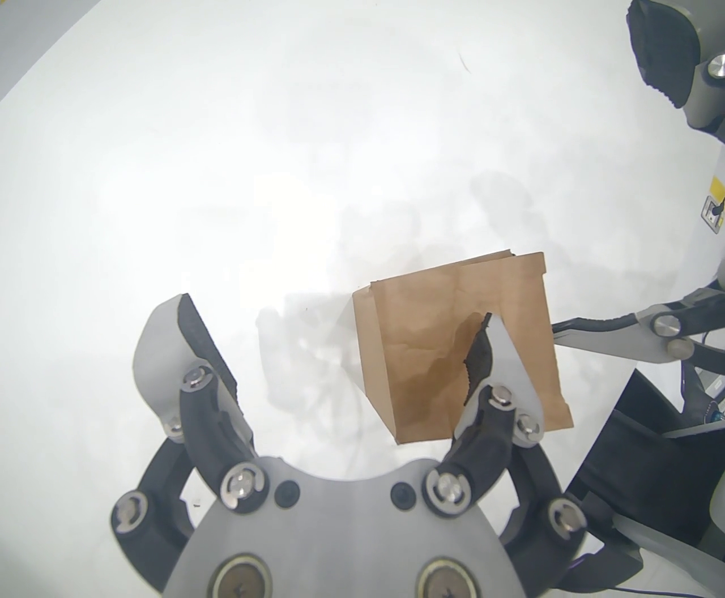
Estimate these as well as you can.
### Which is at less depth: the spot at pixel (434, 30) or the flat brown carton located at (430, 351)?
The flat brown carton located at (430, 351) is in front.

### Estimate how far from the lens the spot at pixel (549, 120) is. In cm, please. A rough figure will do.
The spot at pixel (549, 120) sits about 24 centimeters away.

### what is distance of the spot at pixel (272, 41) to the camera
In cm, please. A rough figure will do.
It's 21 centimeters away.

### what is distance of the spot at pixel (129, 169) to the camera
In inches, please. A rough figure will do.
Somewhere near 8 inches.

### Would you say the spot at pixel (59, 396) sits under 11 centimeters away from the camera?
no

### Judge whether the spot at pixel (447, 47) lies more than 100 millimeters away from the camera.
yes

